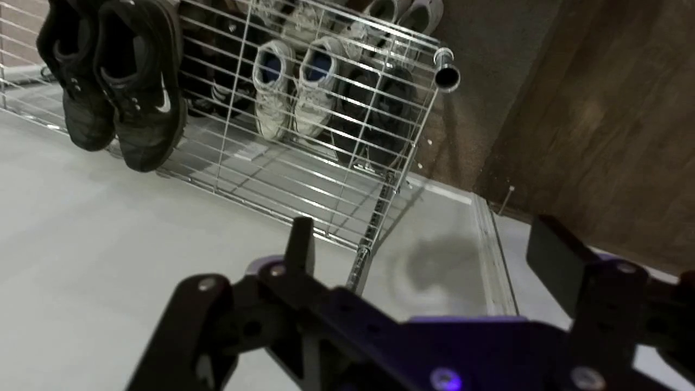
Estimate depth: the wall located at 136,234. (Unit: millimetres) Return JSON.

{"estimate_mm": 631}

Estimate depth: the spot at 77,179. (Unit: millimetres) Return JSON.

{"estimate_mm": 714}

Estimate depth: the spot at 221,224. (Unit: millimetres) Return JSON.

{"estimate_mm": 711}

